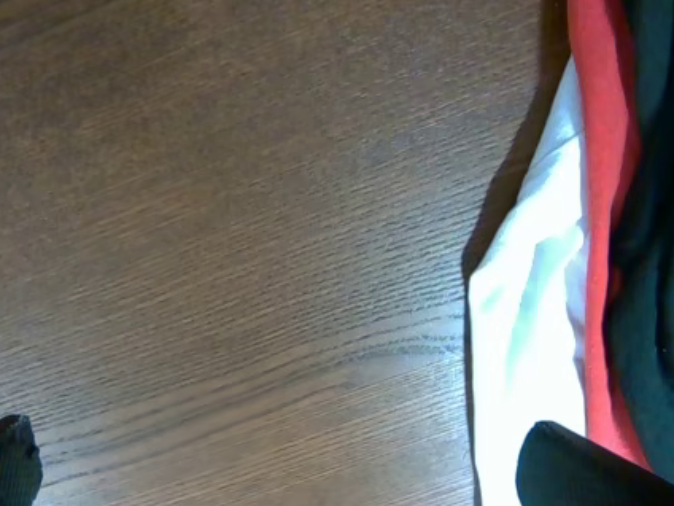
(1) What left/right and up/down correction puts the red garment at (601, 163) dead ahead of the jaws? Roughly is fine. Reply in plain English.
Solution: 12 centimeters right and 2 centimeters up to line up with the red garment at (601, 163).
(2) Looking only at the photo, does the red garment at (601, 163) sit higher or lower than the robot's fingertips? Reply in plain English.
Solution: The red garment at (601, 163) is higher in the photo.
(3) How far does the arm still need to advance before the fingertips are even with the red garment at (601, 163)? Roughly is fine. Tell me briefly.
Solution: Something like 11 centimeters.
